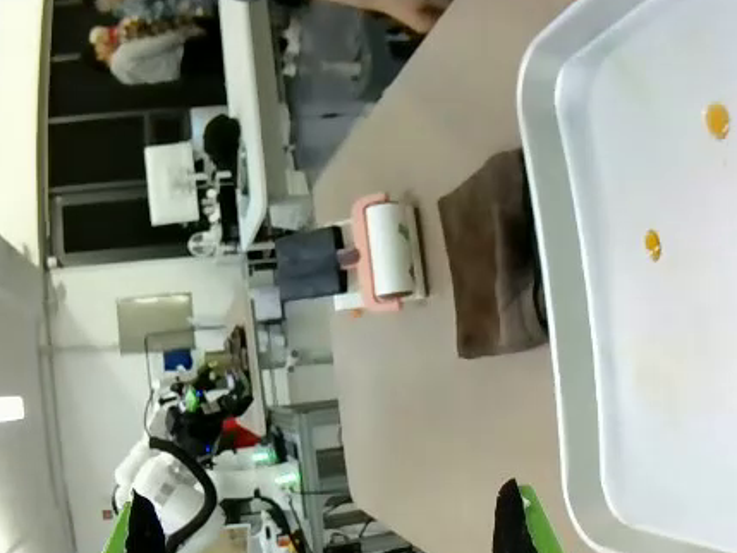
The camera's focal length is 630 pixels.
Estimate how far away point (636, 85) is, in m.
0.333
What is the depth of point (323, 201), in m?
1.138
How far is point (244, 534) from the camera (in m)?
3.172
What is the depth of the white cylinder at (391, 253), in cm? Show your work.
True span ~ 10.5 cm
Endpoints: (387, 203), (395, 295)
Span in the image = sqrt((395 - 387)**2 + (295 - 203)**2) = 92 px
Depth = focal length * true span / span in the image = 630 * 10.5 / 92 = 71.9 cm
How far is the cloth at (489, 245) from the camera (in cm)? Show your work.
True span ~ 16.4 cm
Endpoints: (480, 168), (503, 352)
Span in the image = sqrt((503 - 480)**2 + (352 - 168)**2) = 185 px
Depth = focal length * true span / span in the image = 630 * 16.4 / 185 = 55.8 cm
